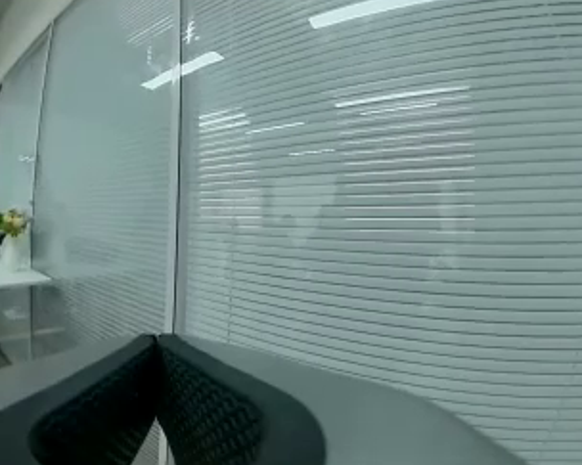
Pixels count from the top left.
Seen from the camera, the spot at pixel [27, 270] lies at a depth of 34 in.
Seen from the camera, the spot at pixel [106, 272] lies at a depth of 30 in.
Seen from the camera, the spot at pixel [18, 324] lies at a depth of 41 in.
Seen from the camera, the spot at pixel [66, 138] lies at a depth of 34 in.
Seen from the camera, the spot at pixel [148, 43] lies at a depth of 27 in.
